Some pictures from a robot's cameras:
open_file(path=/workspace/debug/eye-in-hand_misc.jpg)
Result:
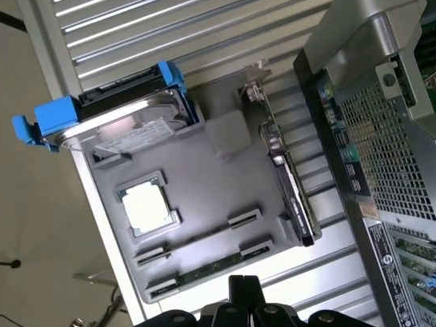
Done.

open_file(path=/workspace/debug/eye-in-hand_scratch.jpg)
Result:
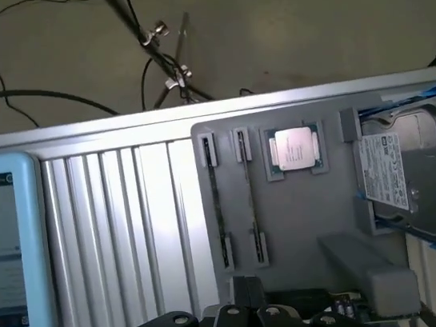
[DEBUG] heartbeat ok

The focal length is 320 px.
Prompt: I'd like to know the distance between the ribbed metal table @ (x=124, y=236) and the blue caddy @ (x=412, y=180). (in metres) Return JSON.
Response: {"answer_m": 0.29}

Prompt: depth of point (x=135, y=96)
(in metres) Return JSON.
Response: {"answer_m": 1.20}

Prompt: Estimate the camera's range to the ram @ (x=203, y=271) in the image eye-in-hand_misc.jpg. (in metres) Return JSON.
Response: {"answer_m": 0.35}

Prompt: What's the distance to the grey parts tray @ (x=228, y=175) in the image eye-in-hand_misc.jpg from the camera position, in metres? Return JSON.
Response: {"answer_m": 0.36}

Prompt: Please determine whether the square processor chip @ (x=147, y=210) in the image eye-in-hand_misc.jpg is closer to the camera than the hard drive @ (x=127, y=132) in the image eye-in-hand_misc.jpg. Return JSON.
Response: {"answer": false}

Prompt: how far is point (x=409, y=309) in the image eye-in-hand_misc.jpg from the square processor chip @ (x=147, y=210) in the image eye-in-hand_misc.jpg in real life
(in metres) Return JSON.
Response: {"answer_m": 0.31}

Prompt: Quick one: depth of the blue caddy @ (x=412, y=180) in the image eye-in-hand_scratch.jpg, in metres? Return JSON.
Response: {"answer_m": 0.23}

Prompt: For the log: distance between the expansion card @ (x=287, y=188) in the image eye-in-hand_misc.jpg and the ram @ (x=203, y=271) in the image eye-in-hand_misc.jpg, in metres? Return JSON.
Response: {"answer_m": 0.14}

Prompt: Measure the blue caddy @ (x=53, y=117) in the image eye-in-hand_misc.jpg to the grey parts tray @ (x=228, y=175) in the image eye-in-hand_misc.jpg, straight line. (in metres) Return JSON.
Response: {"answer_m": 0.20}

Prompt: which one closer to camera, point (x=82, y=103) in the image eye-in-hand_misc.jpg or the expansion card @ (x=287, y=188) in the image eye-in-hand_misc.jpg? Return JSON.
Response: {"answer": "point (x=82, y=103) in the image eye-in-hand_misc.jpg"}

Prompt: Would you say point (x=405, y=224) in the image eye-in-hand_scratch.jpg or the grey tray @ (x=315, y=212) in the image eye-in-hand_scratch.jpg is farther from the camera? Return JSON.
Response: {"answer": "grey tray @ (x=315, y=212) in the image eye-in-hand_scratch.jpg"}

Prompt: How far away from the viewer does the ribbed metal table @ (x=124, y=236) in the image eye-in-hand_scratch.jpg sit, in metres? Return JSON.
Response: {"answer_m": 0.35}

